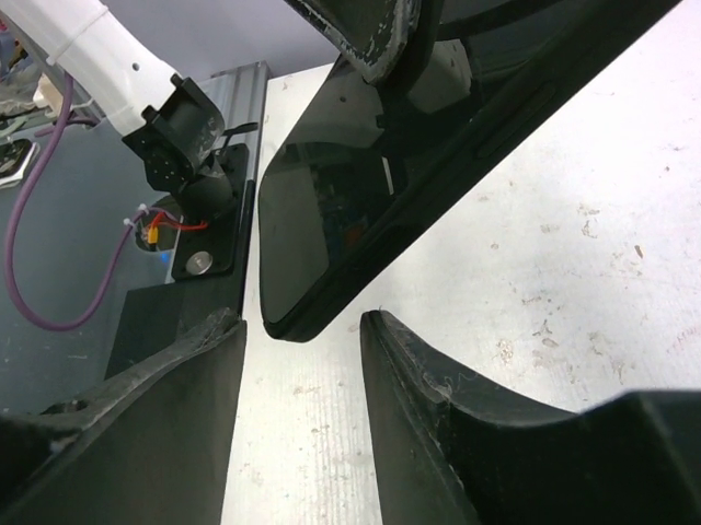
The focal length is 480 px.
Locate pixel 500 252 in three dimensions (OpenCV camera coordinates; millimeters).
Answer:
(131, -9, 431)

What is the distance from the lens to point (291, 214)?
0.157 metres

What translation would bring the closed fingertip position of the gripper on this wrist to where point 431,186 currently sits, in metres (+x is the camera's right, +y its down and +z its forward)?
(0.033, -0.034, -0.046)

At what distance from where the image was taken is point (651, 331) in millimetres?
363

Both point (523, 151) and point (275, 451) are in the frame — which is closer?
point (275, 451)

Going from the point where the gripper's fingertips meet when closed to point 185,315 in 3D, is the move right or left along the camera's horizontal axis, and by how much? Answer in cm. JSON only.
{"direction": "left", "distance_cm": 14.9}

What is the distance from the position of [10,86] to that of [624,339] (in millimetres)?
1073

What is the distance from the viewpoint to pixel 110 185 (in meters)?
0.624

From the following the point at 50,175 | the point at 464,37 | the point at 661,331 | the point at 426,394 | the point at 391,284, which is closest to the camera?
the point at 426,394

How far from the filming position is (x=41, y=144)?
722 millimetres

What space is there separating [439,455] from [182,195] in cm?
47.5

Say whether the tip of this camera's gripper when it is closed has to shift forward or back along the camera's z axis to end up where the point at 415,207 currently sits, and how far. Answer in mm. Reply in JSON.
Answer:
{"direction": "back", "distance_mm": 41}

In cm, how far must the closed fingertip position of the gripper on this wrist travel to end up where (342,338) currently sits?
27.0

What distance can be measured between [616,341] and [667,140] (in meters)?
0.221

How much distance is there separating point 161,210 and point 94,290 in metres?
0.122

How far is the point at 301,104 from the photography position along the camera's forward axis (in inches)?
24.97

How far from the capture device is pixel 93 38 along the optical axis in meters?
0.370

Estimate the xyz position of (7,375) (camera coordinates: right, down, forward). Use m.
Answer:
(-0.364, 0.120, 0.471)

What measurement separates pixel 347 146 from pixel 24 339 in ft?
1.720

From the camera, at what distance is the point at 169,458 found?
66 mm

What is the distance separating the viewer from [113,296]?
50.2cm

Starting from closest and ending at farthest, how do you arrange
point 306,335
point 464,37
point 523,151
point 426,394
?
point 426,394 < point 464,37 < point 306,335 < point 523,151

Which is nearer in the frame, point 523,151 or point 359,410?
point 359,410

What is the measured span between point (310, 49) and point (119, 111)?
14.79 inches

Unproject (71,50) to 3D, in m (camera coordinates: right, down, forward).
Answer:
(-0.229, -0.174, 0.369)

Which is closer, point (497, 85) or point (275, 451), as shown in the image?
point (497, 85)

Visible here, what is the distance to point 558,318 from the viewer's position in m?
0.384
